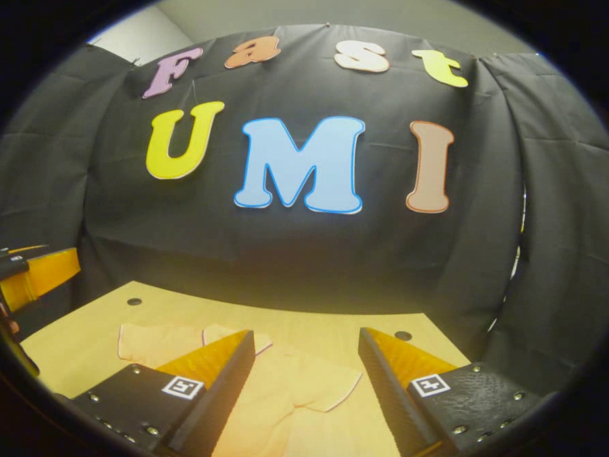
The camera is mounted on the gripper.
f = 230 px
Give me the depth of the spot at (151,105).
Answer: 58.8 cm
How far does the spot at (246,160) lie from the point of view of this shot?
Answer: 58.2 cm
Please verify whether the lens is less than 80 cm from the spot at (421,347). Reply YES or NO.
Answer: YES
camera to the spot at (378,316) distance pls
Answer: 61.8 cm
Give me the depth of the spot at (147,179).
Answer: 59.8 cm
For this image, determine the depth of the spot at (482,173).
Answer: 50.7 cm
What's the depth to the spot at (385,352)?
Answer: 9.9 cm
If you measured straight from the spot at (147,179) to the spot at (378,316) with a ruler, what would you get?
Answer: 93.0 cm
